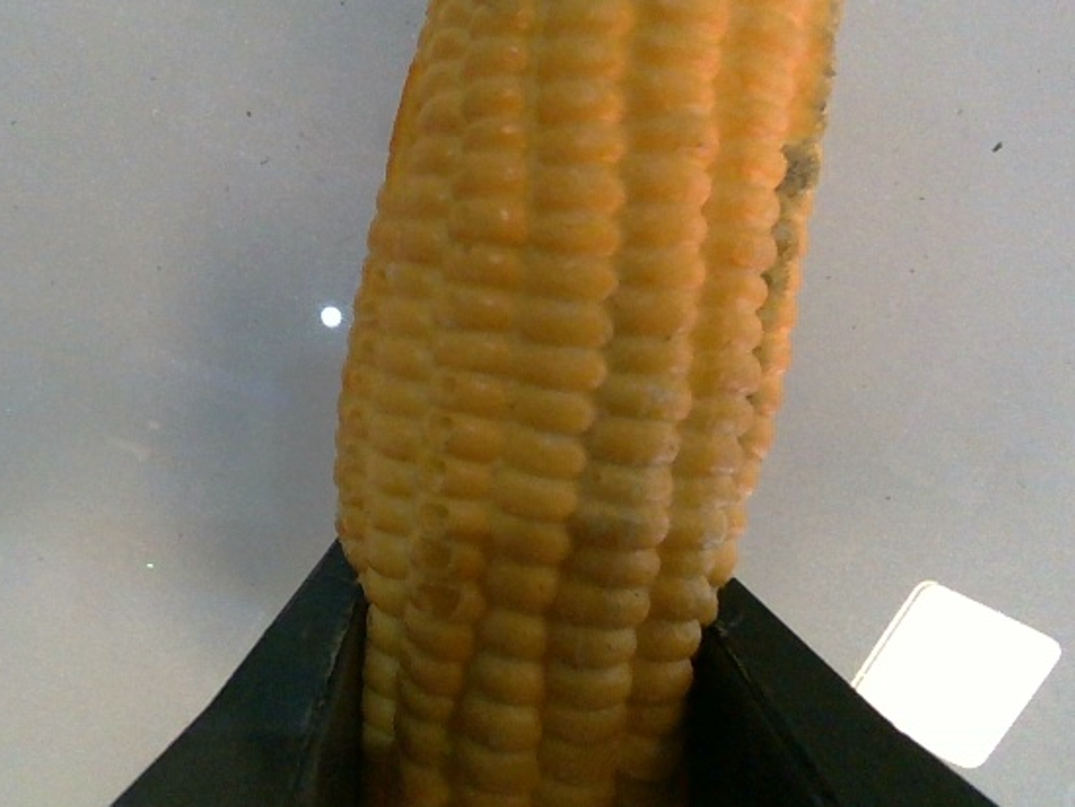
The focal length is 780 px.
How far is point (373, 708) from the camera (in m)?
0.07
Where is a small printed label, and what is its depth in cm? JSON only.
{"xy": [954, 670], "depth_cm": 12.2}
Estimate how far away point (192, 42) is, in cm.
11.2
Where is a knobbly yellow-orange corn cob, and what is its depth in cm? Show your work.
Pixel: (568, 347)
Edge pixels: (355, 315), (780, 384)
Size in the image = sqrt((780 - 355)**2 + (384 - 315)**2) = 431 px
True size ~ 4.0 cm
Depth = focal length * true size / size in the image = 780 * 4.0 / 431 = 7.2 cm
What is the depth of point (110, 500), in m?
0.13
